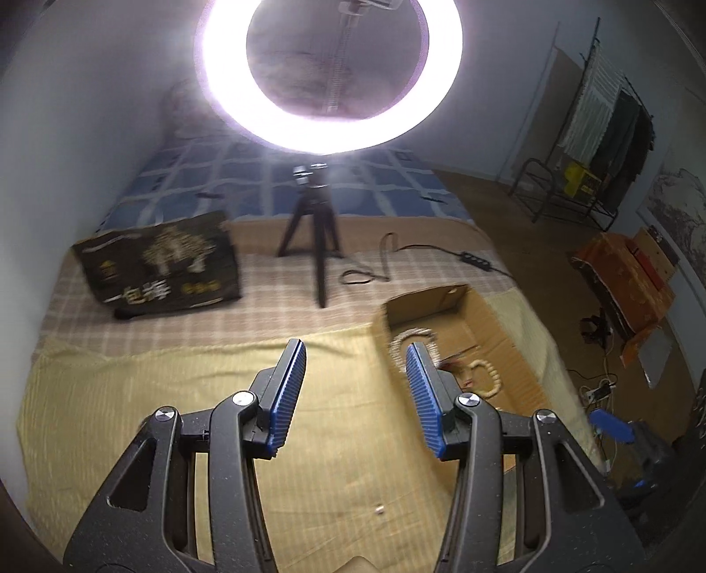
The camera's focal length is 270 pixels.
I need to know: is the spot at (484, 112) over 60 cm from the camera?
Yes
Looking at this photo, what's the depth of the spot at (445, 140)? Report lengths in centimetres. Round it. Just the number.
161
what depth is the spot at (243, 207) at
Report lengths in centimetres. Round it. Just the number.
54
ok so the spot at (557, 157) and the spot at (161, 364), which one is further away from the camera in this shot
spot at (557, 157)
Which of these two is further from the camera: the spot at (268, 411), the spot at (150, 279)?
spot at (150, 279)
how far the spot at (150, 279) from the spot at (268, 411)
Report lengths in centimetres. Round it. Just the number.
33
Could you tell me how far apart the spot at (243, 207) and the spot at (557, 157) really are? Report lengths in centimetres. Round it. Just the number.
256
